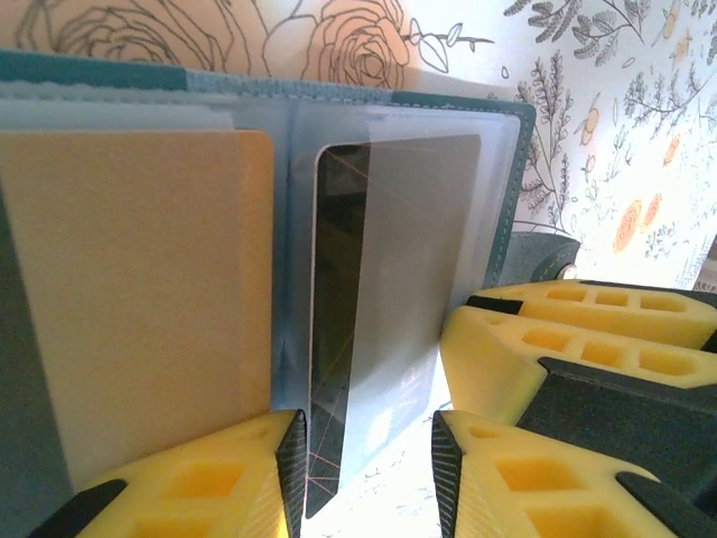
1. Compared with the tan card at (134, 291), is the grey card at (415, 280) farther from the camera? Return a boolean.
true
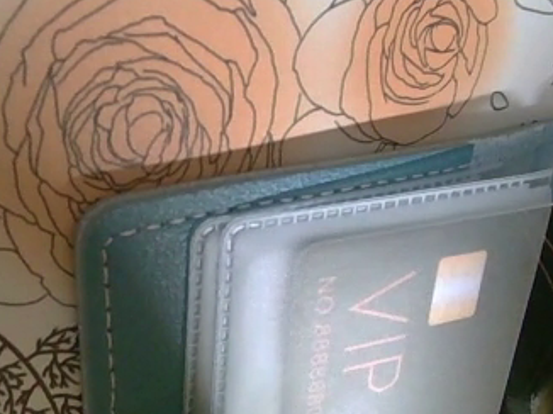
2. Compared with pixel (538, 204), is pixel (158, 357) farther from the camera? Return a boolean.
false
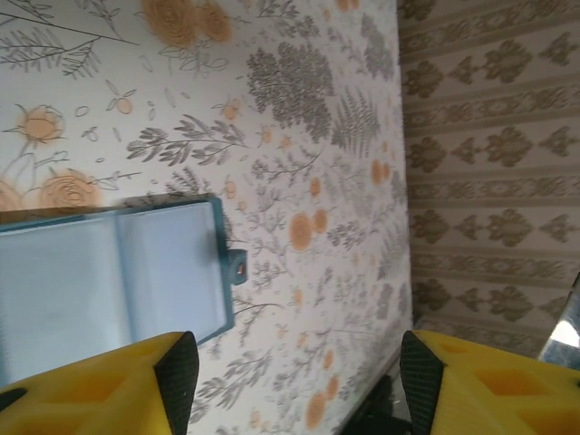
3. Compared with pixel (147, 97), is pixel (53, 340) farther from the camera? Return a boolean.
false
